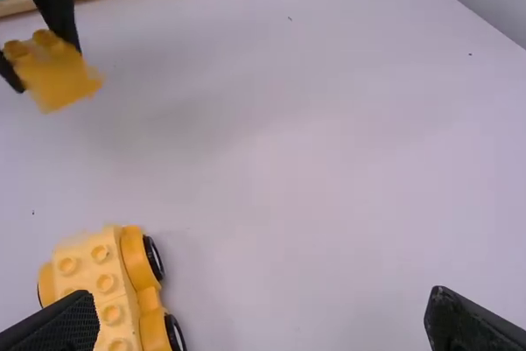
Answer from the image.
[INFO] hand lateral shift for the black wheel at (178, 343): 39 millimetres left
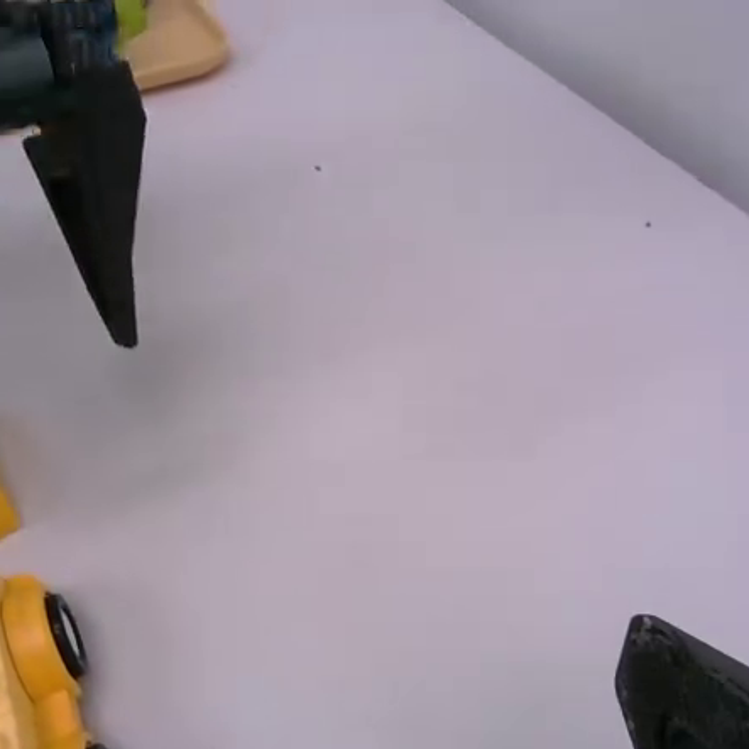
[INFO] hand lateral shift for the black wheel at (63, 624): 69 millimetres left
